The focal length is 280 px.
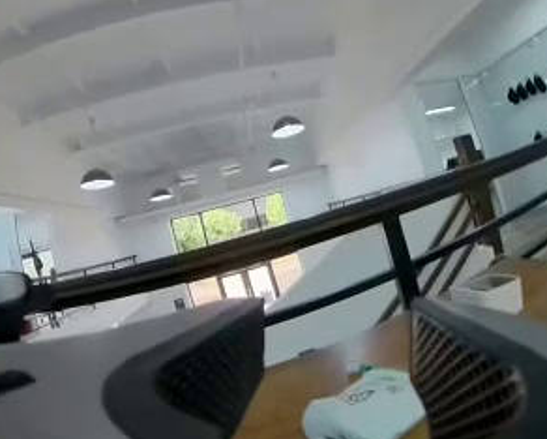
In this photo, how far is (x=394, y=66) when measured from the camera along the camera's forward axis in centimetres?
276.3

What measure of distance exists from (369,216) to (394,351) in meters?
0.394

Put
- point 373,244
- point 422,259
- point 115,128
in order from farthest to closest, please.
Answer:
point 115,128 > point 373,244 > point 422,259

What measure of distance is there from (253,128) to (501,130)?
516.6 cm

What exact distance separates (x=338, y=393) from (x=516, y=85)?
178.44 inches

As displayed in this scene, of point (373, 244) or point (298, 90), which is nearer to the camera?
point (373, 244)

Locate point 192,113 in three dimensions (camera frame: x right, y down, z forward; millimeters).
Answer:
(-1690, -2045, 5386)

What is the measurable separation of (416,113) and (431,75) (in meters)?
0.833

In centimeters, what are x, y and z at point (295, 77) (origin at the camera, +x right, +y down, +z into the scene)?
(34.6, -272.1, 498.3)

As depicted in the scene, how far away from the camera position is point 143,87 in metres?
4.112

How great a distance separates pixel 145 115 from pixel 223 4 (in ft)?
9.908

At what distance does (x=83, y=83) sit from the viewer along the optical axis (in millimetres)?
3855

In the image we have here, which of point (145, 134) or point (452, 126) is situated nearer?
point (452, 126)

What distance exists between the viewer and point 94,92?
13.295 feet

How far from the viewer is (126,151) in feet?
19.846

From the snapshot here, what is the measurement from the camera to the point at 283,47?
13.445 feet

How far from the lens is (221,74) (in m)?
4.250

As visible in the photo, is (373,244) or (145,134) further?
(145,134)

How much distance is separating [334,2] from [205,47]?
2.048 metres

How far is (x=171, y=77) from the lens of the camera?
4129 millimetres

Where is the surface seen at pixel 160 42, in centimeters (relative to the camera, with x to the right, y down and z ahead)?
(-169.4, -235.7, 340.4)

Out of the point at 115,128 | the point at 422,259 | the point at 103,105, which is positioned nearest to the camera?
the point at 422,259

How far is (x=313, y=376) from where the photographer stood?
52.9 cm
